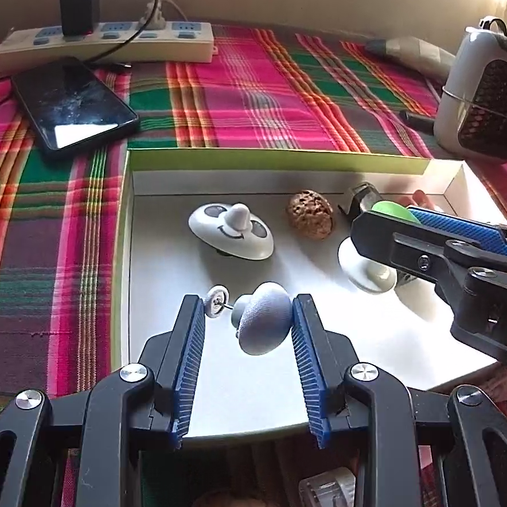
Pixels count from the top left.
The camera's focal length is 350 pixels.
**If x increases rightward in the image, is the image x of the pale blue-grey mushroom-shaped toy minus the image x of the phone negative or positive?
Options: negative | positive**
positive

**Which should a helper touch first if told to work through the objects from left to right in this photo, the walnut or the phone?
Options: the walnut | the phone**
the phone

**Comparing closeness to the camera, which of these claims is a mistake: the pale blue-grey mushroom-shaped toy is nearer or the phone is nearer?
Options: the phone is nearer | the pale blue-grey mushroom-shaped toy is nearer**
the phone is nearer

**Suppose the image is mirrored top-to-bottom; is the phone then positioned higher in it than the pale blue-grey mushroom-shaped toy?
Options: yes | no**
no

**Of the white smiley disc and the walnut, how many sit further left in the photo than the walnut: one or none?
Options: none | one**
one

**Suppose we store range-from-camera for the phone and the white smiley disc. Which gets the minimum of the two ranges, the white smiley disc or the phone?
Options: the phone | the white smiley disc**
the white smiley disc

